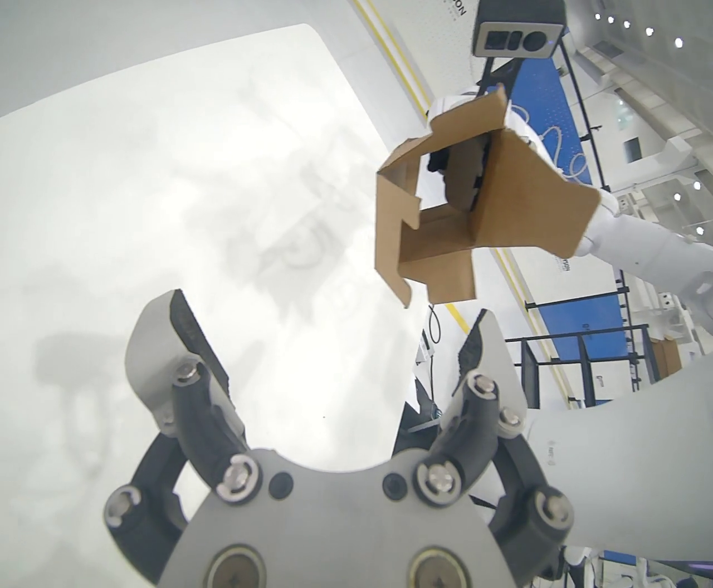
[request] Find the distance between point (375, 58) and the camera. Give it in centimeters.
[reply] About 210.0 centimeters.
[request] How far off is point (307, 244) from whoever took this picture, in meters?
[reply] It's roughly 0.387 meters from the lens.
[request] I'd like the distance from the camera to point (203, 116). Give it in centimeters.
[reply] That's 30.3 centimeters.
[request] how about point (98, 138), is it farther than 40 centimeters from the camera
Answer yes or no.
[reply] No.
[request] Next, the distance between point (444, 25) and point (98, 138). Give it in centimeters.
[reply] Just about 298.3 centimeters.
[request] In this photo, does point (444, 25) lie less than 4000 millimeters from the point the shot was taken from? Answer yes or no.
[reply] Yes.
